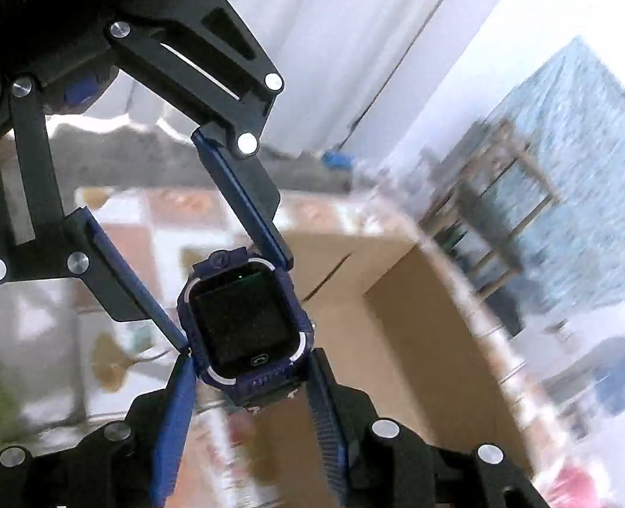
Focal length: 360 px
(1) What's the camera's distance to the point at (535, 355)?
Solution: About 1.59 m from the camera.
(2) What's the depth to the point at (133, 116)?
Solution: That's 1.24 m.
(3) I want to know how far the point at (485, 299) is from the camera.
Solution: About 1.44 m.
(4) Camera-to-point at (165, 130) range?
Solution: I'd say 1.37 m.
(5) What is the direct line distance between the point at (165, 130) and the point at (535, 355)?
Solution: ~2.08 m
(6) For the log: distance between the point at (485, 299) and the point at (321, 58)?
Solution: It comes to 1.23 m.
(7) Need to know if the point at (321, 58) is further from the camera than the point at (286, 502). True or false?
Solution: True
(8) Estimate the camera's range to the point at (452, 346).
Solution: I'd estimate 0.36 m.
